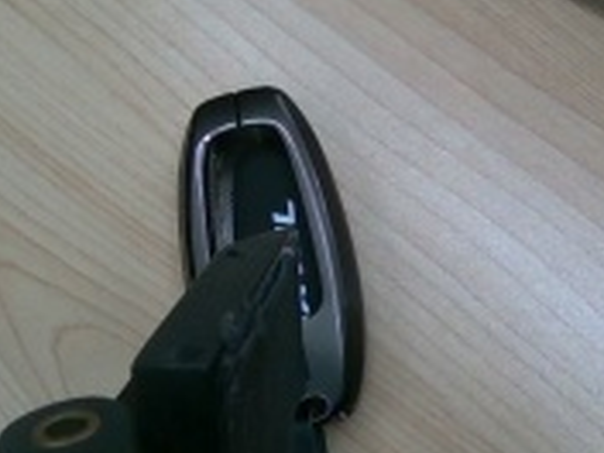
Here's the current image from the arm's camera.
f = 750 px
Figure out the depth difference between pixel [84, 49] and the closer pixel [554, 324]
1: 5 centimeters 2: 9 centimeters 3: 3 centimeters
=> 1: 5 centimeters
Which of pixel [163, 163] and pixel [574, 413] is the camera farther from?
1: pixel [163, 163] 2: pixel [574, 413]
=> 1: pixel [163, 163]
From this vantage point, how far off is pixel [420, 207]?
1: 20 centimeters 2: 75 centimeters 3: 38 centimeters 4: 10 centimeters
=> 1: 20 centimeters
Estimate, in the real 3D scene, the distance from pixel [420, 207] to pixel [574, 413].
1: 11 centimeters 2: 18 centimeters 3: 7 centimeters
=> 3: 7 centimeters
What's the range from the camera to pixel [12, 104]?
1: 6 centimeters 2: 23 centimeters 3: 12 centimeters
=> 2: 23 centimeters
Estimate how far pixel [87, 187] lies from pixel [84, 49] in the physical scene.
1: 16 centimeters 2: 4 centimeters 3: 2 centimeters 4: 8 centimeters
=> 2: 4 centimeters
In this picture, how far from the camera is pixel [87, 187]?
1: 14 centimeters 2: 9 centimeters 3: 22 centimeters 4: 33 centimeters
=> 3: 22 centimeters
